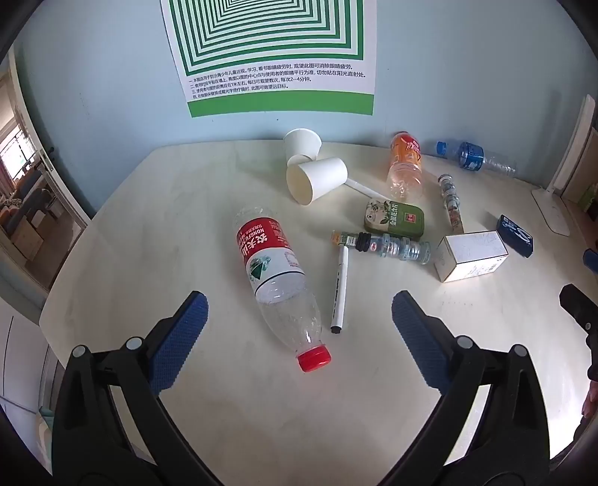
Prompt: After applying np.flipud to the image, which would appear higher, the red cap at [318, 356] or the white paper cup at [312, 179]?
Response: the red cap

Prompt: When painting this scene from back to front, would the white paper cup be painted after the red cap at [318, 356]?
Response: no

Prompt: Flicking between left and right images of a stereo camera here, which would appear to jump less: the red cap at [318, 356] or the white paper cup?
Response: the white paper cup

Prompt: Sorting the white paper cup and the red cap at [318, 356] by pixel row counted from the top, largest first, which ends up first in the list: the white paper cup or the red cap at [318, 356]?
Response: the red cap

